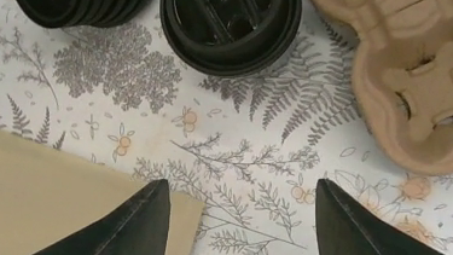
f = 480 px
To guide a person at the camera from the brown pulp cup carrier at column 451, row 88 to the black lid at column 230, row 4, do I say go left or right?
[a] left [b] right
a
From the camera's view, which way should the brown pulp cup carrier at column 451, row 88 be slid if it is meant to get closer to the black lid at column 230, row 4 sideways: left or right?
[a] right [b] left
b
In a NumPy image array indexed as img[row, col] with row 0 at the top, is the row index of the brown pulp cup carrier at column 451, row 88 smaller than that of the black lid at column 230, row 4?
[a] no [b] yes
a
